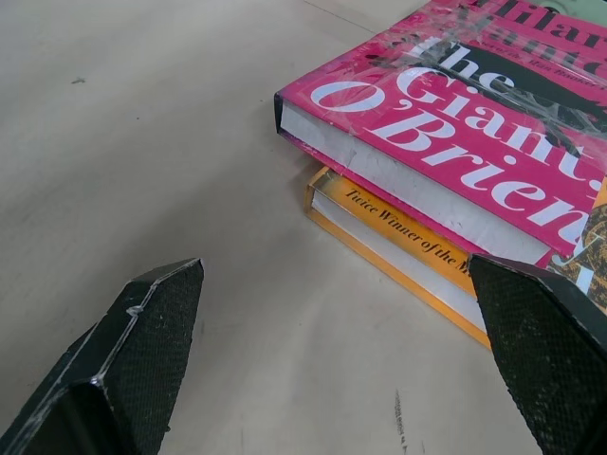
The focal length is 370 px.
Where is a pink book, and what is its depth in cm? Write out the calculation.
Pixel: (465, 128)
Opposite edges: (342, 55), (594, 199)
Apparent size = sqrt((594 - 342)^2 + (199 - 55)^2) = 290 px
Real size: about 15.4 cm
Depth = focal length * real size / apparent size = 370 * 15.4 / 290 = 19.6 cm
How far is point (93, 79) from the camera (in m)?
0.256
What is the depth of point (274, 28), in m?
0.318
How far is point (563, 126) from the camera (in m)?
0.202
